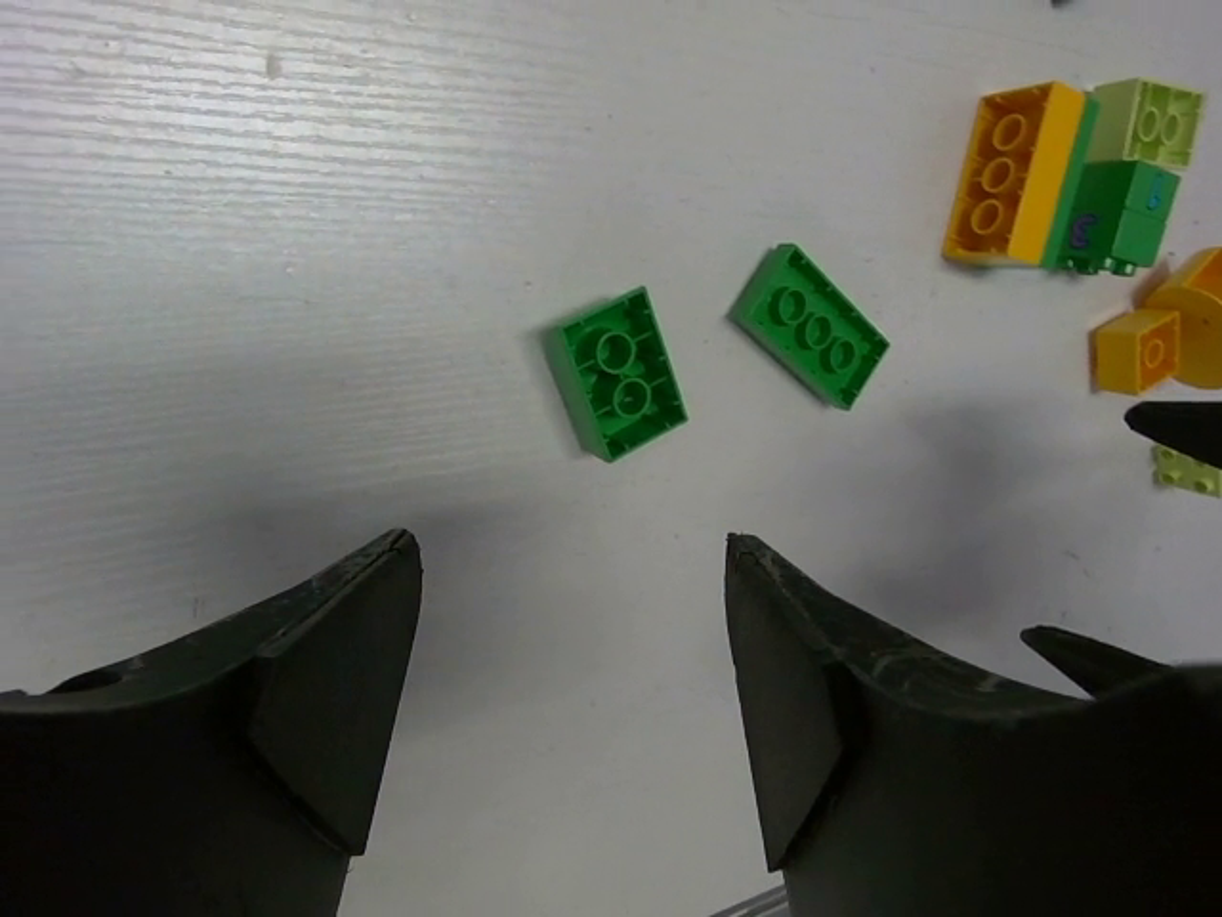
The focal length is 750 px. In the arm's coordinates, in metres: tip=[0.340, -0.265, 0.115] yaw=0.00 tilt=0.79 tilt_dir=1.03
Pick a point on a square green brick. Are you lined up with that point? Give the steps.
Square green brick: pixel (1148, 119)
Where the gripper would land if it went straight down: (434, 451)
Offset right in the image ≈ 0.301 m
Offset up in the image ≈ 0.121 m
Image right, in the arm's axes = (cos(yaw), sin(yaw)) = (cos(0.00), sin(0.00)) = (1.000, 0.000)
Image up, in the arm's axes = (-sin(yaw), cos(yaw)) = (0.000, 1.000)
Move = offset right × image right + offset up × image up = 0.301 × (1.000, 0.000) + 0.121 × (0.000, 1.000) = (0.301, 0.121) m
Target = tip + move = (0.340, -0.265) + (0.301, 0.121) = (0.641, -0.144) m
Distance to move = √(0.301² + 0.121²) = 0.324 m
Lined up (within 0.02 m)? 0.324 ≥ 0.02, so no
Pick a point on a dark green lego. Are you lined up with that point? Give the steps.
Dark green lego: pixel (1127, 199)
Where the gripper would land if it went straight down: (434, 451)
Offset right in the image ≈ 0.282 m
Offset up in the image ≈ 0.087 m
Image right, in the arm's axes = (cos(yaw), sin(yaw)) = (cos(0.00), sin(0.00)) = (1.000, 0.000)
Image up, in the arm's axes = (-sin(yaw), cos(yaw)) = (0.000, 1.000)
Move = offset right × image right + offset up × image up = 0.282 × (1.000, 0.000) + 0.087 × (0.000, 1.000) = (0.282, 0.087) m
Target = tip + move = (0.340, -0.265) + (0.282, 0.087) = (0.622, -0.178) m
Distance to move = √(0.282² + 0.087²) = 0.295 m
Lined up (within 0.02 m)? 0.295 ≥ 0.02, so no
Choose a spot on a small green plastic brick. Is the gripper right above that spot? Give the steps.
Small green plastic brick: pixel (795, 314)
Where the gripper would land if it went straight down: (434, 451)
Offset right in the image ≈ 0.134 m
Offset up in the image ≈ 0.041 m
Image right, in the arm's axes = (cos(yaw), sin(yaw)) = (cos(0.00), sin(0.00)) = (1.000, 0.000)
Image up, in the arm's axes = (-sin(yaw), cos(yaw)) = (0.000, 1.000)
Move = offset right × image right + offset up × image up = 0.134 × (1.000, 0.000) + 0.041 × (0.000, 1.000) = (0.134, 0.041) m
Target = tip + move = (0.340, -0.265) + (0.134, 0.041) = (0.474, -0.224) m
Distance to move = √(0.134² + 0.041²) = 0.140 m
Lined up (within 0.02 m)? 0.140 ≥ 0.02, so no
